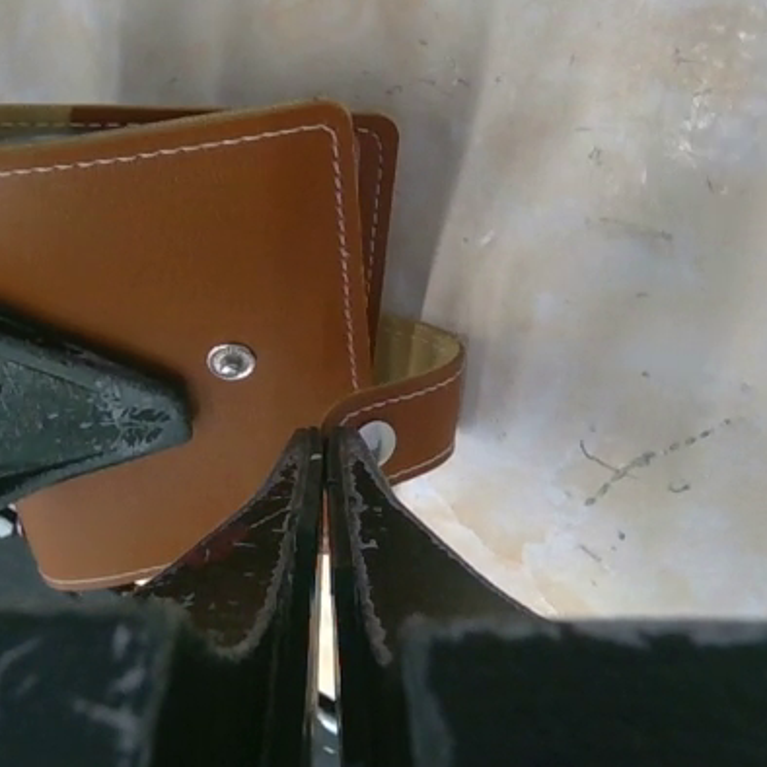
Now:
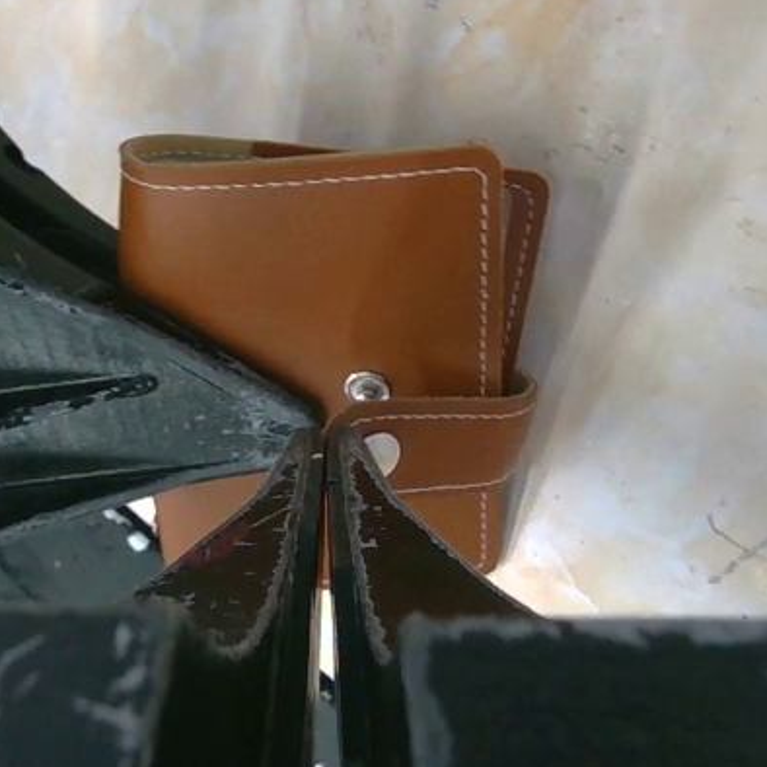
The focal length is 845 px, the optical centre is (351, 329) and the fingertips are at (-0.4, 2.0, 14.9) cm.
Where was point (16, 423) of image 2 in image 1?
out of view
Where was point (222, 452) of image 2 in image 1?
[83, 447]
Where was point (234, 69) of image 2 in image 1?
[36, 9]
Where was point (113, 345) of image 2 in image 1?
out of view
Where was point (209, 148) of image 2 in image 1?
[21, 118]
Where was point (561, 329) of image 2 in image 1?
[420, 272]
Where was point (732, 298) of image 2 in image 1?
[588, 230]
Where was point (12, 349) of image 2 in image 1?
out of view
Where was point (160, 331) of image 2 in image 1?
out of view
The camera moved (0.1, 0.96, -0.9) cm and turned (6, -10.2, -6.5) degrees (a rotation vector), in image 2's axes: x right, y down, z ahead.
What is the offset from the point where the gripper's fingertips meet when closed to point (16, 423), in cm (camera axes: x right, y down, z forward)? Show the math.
Same point in image 1: out of view, so can't triangulate
Depth by eye ~ 15.3 cm
Right of the camera = (x - centre x) * depth / focal length = (16 - 351) * 15.3 / 845 = -6.1 cm
Down from the camera = (y - centre y) * depth / focal length = (423 - 329) * 15.3 / 845 = 1.7 cm
Offset = (right, down, depth) - fingertips = (-6.1, 1.7, 15.3) - (-0.4, 2.0, 14.9) = (-5.7, -0.3, 0.4) cm
If I closed now, would that point be between the fingertips? no
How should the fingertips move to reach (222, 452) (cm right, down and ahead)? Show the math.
Same point in image 1: (83, 447)
Lens distortion: small
Without the rotation = (83, 447) rotated by (-6, 10.2, 6.5) degrees = (222, 510)
Shift in y = 510 - 452 = 58 px
Pixels from centre = 510 - 329 = 181 px
Depth = (focal length * move down - pixels from centre * move ahead) / shift = (845 * 0.96 - 181 * (-0.9)) / 58 = (811.2 - (-162.9)) / 58 = 974.1 / 58 = 16.8 cm
Right of the camera = (x - centre x) * depth / focal length = (222 - 351) * 16.8 / 845 = -2.6 cm
Down from the camera = (y - centre y) * depth / focal length = (452 - 329) * 16.8 / 845 = 2.4 cm
Offset = (right, down, depth) - fingertips = (-2.6, 2.4, 16.8) - (-0.4, 2.0, 14.9) = (-2.2, 0.4, 1.9) cm
If I closed now, would that point be between the fingertips? maybe
